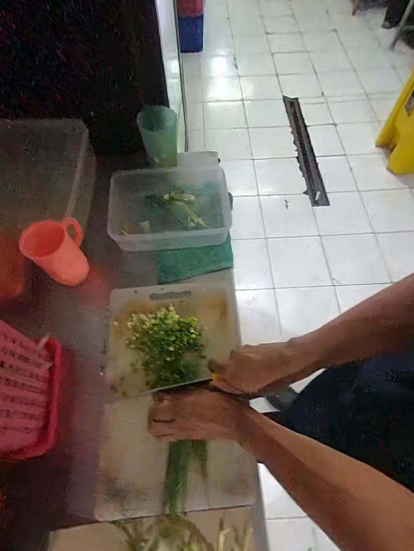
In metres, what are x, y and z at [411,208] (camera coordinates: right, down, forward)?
(1.157, -0.377, 1.603)

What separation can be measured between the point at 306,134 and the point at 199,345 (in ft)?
6.152

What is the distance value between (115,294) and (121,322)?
0.063m

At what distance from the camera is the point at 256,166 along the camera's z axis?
6.066 ft

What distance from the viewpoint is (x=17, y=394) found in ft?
1.211

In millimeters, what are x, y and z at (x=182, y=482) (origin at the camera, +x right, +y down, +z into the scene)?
(-35, 300, 411)

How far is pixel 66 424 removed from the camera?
44.2cm

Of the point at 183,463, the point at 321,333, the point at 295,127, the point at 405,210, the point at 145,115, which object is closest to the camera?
the point at 321,333

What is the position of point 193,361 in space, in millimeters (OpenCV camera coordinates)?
(-23, 147, 486)

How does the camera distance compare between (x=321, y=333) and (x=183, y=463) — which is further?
(x=183, y=463)

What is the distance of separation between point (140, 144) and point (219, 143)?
128.4cm

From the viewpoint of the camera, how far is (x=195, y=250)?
22.92 inches

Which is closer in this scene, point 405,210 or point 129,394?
point 129,394

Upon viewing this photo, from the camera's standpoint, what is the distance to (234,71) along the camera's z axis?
2.060m

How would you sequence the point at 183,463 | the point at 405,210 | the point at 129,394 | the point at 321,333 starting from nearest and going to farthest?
the point at 321,333
the point at 183,463
the point at 129,394
the point at 405,210

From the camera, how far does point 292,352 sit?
394mm

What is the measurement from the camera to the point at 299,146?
170.5 centimetres

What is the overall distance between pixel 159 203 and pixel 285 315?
1015 millimetres

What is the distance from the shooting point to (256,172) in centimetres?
192.4

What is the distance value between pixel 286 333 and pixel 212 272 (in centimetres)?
96.1

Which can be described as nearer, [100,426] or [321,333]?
[321,333]

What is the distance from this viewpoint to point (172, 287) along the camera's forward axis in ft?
1.819

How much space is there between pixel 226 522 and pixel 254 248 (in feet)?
4.295
